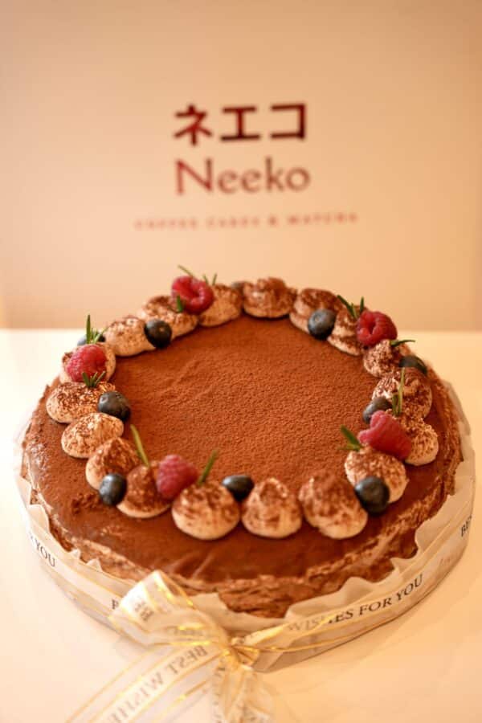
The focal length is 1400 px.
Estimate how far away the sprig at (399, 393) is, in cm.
67.9
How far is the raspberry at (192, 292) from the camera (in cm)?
74.1
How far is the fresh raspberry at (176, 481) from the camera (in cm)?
64.0
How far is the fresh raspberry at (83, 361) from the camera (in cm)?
70.1
